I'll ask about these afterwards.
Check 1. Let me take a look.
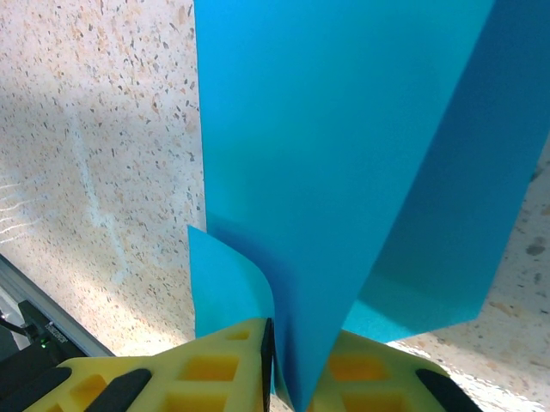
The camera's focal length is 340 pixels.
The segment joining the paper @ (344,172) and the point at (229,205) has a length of 4.9 centimetres.
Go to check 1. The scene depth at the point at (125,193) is 17.2 centimetres.
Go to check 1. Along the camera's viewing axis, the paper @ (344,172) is 8.8 centimetres out.
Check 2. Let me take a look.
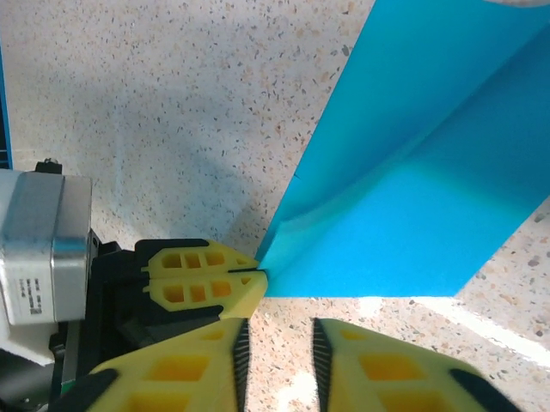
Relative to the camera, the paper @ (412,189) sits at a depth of 14.5 centimetres.
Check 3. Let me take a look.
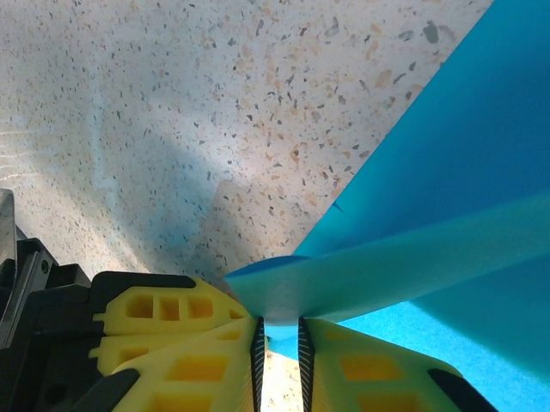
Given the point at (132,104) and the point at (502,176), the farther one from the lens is the point at (132,104).
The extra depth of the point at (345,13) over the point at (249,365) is 2.5 centimetres.
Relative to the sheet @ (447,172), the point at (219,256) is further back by 7.3 centimetres.
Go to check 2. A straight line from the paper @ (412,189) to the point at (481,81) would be 4.7 centimetres long.
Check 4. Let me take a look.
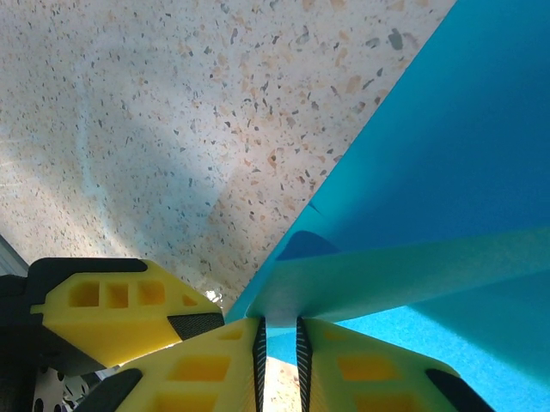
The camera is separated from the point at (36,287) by 11.6 centimetres.
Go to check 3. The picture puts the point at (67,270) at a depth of 15.9 centimetres.
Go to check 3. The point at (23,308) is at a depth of 11.8 centimetres.
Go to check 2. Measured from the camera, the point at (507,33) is 11.5 centimetres away.
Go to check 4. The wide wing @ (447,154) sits 8.2 centimetres from the camera.
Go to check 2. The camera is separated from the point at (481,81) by 12.3 centimetres.
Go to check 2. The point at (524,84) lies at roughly 11.5 centimetres from the camera.
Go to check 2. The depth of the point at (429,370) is 6.2 centimetres.
